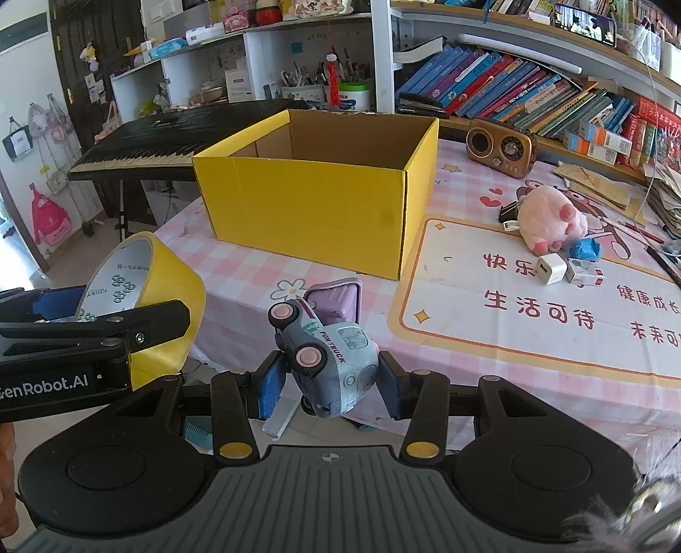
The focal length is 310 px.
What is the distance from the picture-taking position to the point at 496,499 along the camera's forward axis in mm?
39

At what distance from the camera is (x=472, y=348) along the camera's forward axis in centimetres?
24.7

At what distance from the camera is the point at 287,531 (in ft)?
0.119

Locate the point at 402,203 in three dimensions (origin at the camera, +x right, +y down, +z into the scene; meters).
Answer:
(0.061, -0.065, 0.250)

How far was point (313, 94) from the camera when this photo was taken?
0.843 meters

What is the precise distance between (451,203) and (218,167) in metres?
0.315

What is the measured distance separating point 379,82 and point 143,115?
106.7 centimetres

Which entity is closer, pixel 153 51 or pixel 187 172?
pixel 187 172

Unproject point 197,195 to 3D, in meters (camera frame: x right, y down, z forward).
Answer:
(-0.518, -0.346, 1.156)

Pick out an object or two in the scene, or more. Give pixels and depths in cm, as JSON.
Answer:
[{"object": "pink checked tablecloth", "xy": [238, 272], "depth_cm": 34.0}, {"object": "blue scrap", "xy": [586, 247], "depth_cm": 28.7}, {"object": "white charger", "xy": [550, 269], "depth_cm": 27.5}, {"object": "pink plush pig", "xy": [550, 223], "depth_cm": 29.5}, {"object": "grey-blue toy truck", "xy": [327, 355], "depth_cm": 11.6}]

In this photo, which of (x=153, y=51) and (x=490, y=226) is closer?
(x=490, y=226)

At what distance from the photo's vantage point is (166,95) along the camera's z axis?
0.975 m

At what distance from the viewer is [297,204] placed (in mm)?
296

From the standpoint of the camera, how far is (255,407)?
93 mm

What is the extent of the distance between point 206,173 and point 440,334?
0.291 m

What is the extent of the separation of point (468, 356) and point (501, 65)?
27.62 inches

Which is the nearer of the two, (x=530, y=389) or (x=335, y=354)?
(x=335, y=354)

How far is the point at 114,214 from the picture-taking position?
2.035 metres
